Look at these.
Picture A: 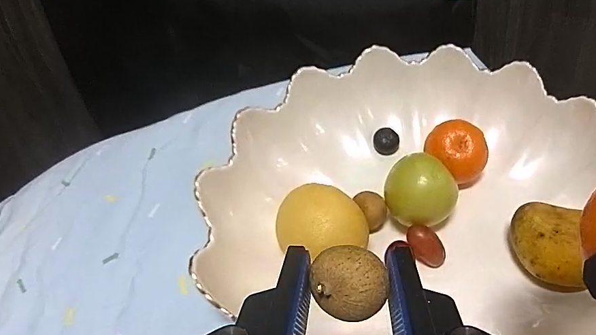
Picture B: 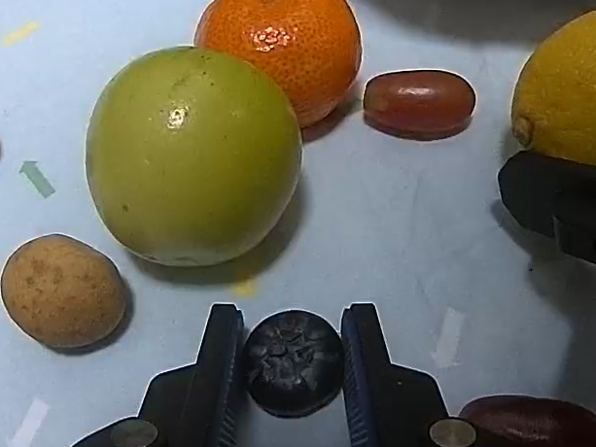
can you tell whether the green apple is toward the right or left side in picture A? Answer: Right.
